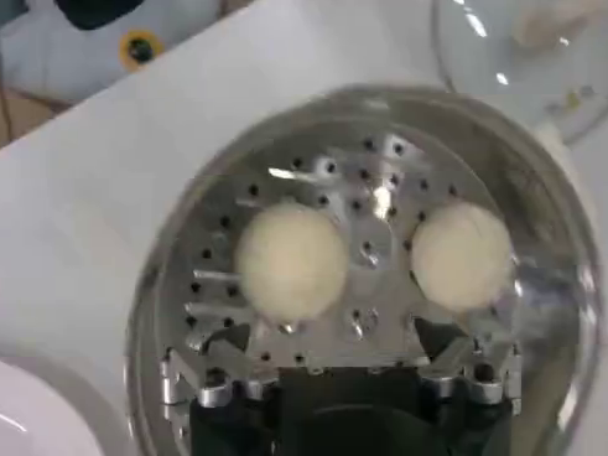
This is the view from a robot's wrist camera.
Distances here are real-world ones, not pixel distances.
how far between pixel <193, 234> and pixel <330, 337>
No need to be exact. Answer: 12 centimetres
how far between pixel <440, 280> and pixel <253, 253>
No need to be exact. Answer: 13 centimetres
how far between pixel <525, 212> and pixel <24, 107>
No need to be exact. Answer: 115 centimetres
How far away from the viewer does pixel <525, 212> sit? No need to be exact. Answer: 28 centimetres
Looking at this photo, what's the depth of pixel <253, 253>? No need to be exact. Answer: 25 centimetres
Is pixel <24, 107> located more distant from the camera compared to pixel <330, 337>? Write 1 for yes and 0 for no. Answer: 1
